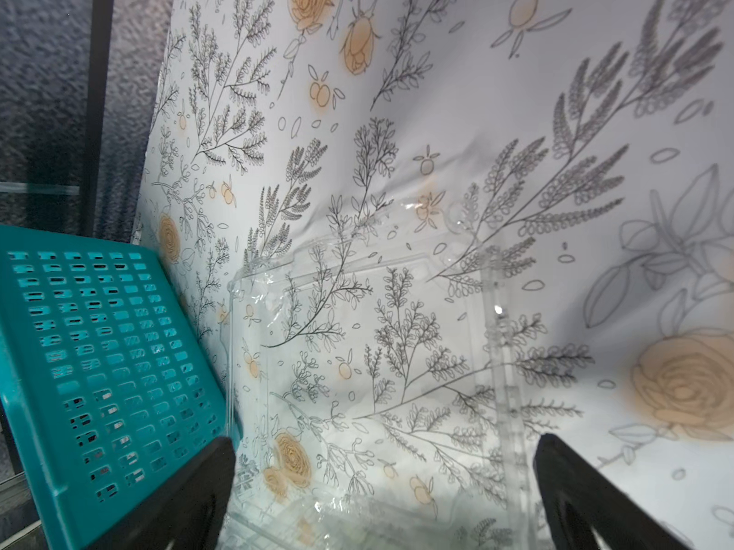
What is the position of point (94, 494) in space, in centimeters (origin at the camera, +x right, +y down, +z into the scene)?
(-14.6, 11.0, 17.1)

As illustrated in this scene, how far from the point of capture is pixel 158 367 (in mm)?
238

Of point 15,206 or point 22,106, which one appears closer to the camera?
point 22,106

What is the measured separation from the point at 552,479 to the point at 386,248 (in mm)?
97

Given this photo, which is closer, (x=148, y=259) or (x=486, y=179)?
(x=486, y=179)

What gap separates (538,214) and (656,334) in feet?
0.156

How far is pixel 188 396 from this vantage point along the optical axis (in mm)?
242

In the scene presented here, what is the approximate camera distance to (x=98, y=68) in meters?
0.255

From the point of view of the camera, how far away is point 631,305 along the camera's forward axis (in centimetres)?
9.0

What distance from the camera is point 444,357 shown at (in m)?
0.132

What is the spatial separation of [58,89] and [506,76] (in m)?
0.333

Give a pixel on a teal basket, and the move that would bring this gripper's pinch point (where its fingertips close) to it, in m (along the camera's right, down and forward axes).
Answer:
[93,362], offset (-0.183, 0.002, 0.114)

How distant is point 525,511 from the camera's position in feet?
0.400

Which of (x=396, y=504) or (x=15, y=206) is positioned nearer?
(x=396, y=504)

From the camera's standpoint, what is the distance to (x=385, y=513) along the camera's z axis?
0.567ft

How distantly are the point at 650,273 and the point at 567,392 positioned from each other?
45 millimetres

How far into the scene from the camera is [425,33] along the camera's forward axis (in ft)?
0.373

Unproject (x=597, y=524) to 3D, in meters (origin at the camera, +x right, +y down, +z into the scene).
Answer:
(0.054, 0.054, 0.069)
